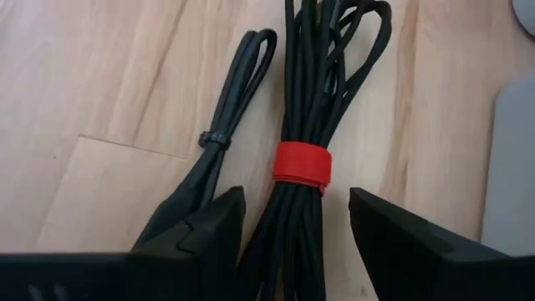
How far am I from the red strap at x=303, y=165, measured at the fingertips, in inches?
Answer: 0.7
